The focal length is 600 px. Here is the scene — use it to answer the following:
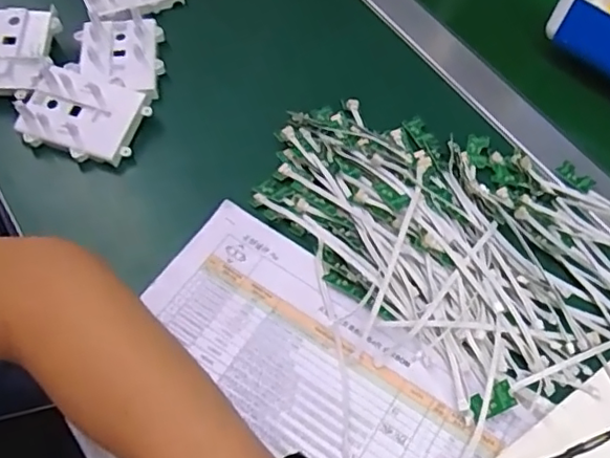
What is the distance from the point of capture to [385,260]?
1.313 ft

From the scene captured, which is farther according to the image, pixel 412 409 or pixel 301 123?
pixel 301 123

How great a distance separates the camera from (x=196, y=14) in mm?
549

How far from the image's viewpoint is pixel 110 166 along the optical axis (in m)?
0.46

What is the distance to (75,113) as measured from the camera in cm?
46.7

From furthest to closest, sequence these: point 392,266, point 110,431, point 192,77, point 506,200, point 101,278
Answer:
point 192,77, point 506,200, point 392,266, point 101,278, point 110,431

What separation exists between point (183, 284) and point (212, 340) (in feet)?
0.14

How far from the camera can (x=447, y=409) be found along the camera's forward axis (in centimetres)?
37.7

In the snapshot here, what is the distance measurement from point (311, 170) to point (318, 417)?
17.3 centimetres

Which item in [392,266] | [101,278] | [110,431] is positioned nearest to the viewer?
[110,431]

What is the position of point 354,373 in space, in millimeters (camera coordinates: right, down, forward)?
(33, 90, 387)

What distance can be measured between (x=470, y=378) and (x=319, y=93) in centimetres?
32.3

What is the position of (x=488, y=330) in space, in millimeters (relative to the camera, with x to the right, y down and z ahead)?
(118, 64, 380)

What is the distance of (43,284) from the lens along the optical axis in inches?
13.32

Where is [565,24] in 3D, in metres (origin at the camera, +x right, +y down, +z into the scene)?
(0.216, -0.169, 0.472)

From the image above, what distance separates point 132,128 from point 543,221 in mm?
311

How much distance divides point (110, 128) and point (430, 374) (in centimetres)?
28.8

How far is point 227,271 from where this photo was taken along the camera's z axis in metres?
0.42

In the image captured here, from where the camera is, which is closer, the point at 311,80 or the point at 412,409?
the point at 412,409

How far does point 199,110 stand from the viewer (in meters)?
0.58

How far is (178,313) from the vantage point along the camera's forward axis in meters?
0.41

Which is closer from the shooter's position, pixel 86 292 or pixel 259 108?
pixel 86 292

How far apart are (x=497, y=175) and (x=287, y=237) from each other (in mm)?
169
